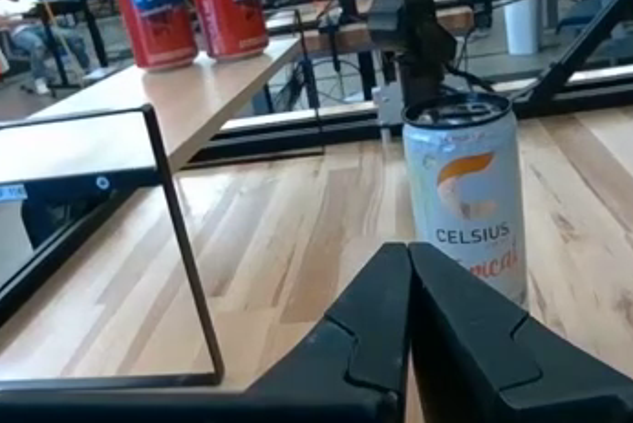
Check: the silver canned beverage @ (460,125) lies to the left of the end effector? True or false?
false
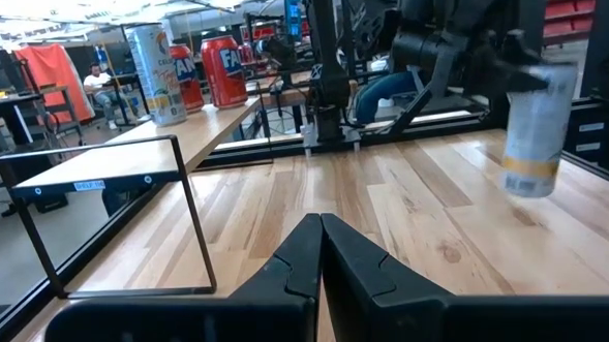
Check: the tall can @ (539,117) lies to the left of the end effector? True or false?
false
